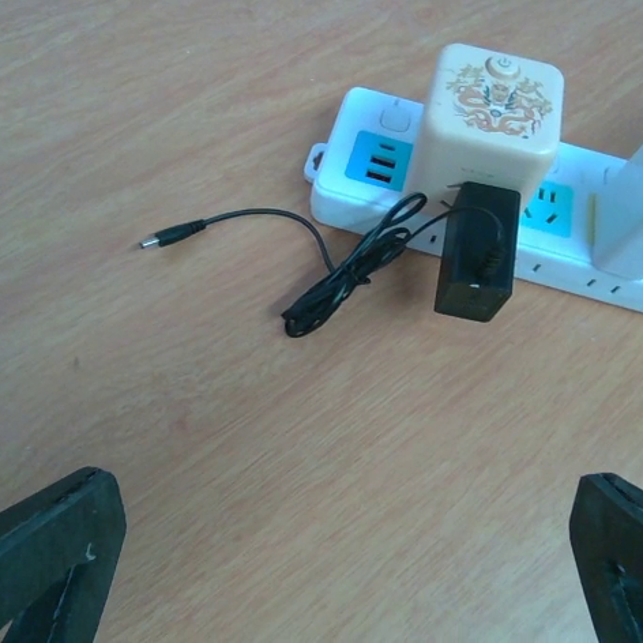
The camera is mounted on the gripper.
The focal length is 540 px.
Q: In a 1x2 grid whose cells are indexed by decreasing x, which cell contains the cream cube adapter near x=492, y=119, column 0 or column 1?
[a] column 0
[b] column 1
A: [a] column 0
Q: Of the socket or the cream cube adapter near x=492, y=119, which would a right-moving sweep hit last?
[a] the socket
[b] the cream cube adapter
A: [b] the cream cube adapter
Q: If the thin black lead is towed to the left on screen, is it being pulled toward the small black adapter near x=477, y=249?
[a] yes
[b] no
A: [b] no
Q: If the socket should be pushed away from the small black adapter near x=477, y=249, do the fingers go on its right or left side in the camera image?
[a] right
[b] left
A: [a] right
